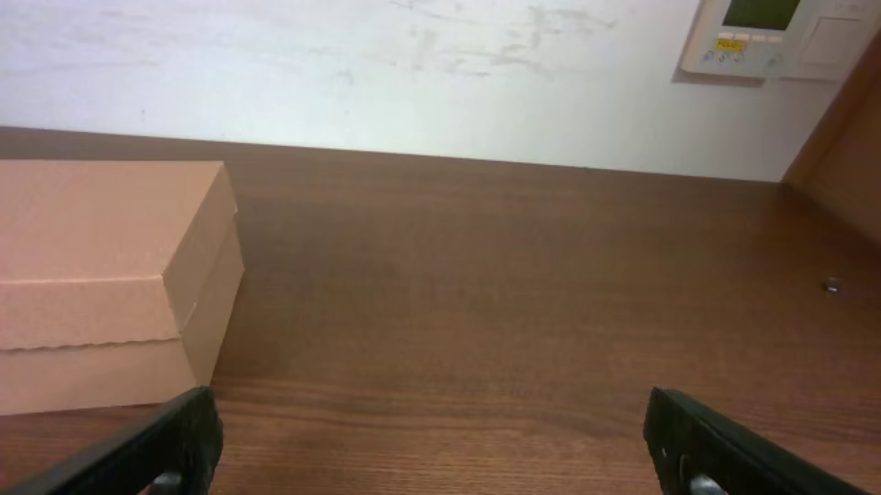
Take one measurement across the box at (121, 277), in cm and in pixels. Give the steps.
Real size ~ 15.7 cm
Endpoints: (121, 162), (121, 404)
Apparent size = 404 - 162 = 242 px
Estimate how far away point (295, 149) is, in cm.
60.3
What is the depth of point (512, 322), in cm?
36.1
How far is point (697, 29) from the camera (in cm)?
52.6
